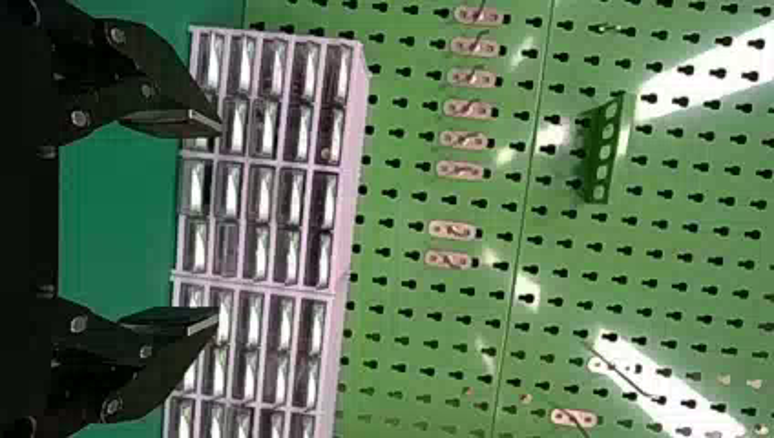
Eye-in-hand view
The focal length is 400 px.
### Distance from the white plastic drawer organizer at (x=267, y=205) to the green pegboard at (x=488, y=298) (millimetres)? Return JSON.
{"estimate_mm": 431}

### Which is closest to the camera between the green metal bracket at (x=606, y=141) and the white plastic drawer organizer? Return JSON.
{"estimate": "white plastic drawer organizer"}

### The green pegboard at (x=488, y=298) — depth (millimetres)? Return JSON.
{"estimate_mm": 735}

